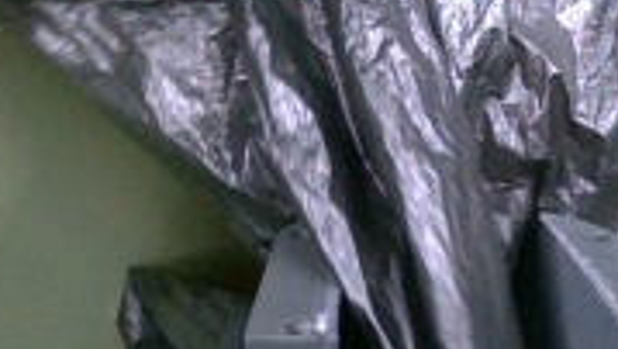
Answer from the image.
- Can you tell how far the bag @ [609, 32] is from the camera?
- I'd estimate 12.9 cm.
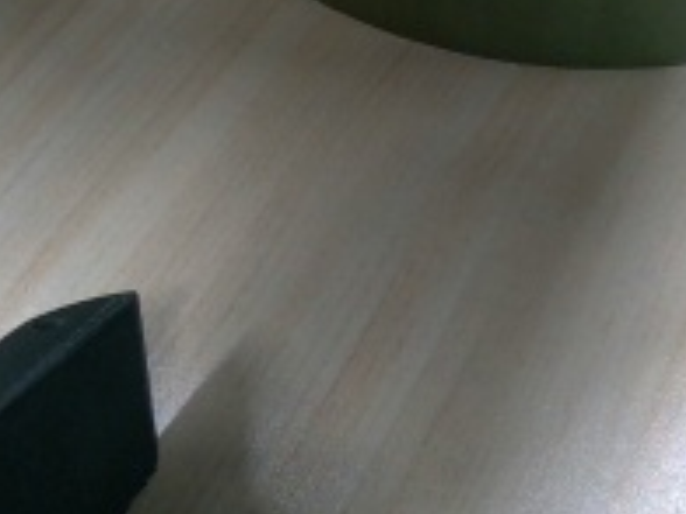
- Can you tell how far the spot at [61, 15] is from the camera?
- I'd estimate 13.9 cm.
